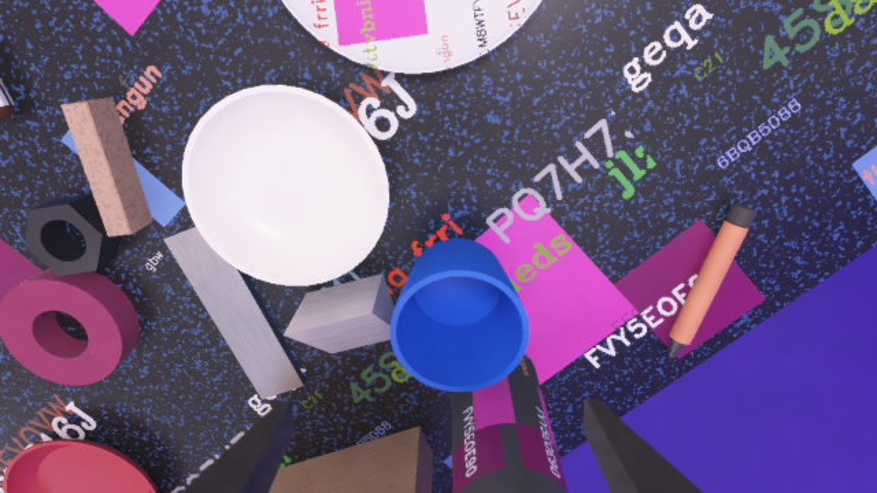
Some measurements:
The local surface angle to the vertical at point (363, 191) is 50°.
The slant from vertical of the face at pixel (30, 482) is 57°.
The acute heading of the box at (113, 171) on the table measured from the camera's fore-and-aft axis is 9°.
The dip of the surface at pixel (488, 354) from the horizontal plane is 84°.
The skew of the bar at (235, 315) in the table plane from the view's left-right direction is 69°.
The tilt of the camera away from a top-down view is 21°.
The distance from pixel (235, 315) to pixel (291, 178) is 4 inches.
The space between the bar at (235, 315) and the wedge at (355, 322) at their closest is 1 inch.
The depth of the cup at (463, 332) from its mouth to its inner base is 2 inches.
